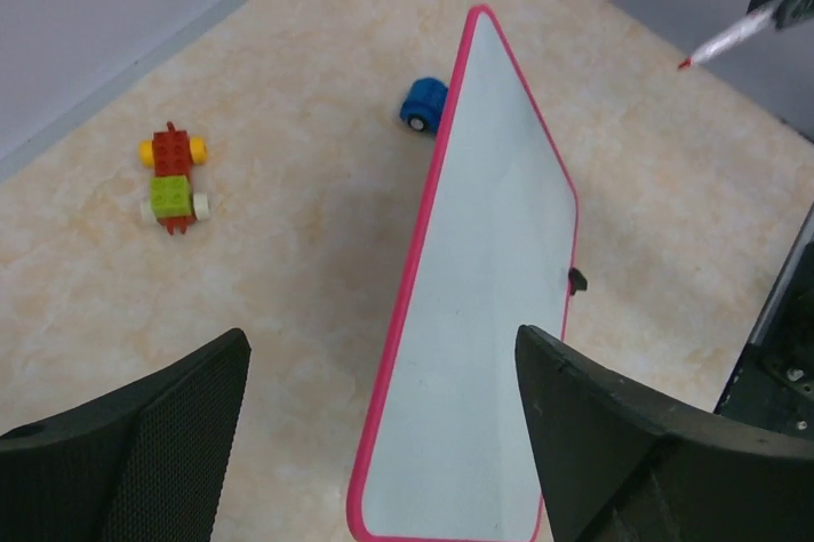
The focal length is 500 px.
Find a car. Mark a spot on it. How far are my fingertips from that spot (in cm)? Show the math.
Where the fingertips would meet: at (382, 339), depth ≈ 14.9 cm
Car: at (422, 108), depth ≈ 54.6 cm
Ahead = object depth - fingertip depth = 54.6 - 14.9 = 39.7 cm
Right of the fingertips ≈ 4.5 cm
Down from the fingertips ≈ -20.4 cm
Distance = √(ahead² + right² + down²) = √(39.7² + 4.5² + (-20.4)²) = 44.9 cm
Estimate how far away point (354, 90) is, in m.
0.58
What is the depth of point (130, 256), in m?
0.48
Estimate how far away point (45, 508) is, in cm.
6.3
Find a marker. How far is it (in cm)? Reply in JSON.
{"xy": [739, 33], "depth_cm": 26.2}
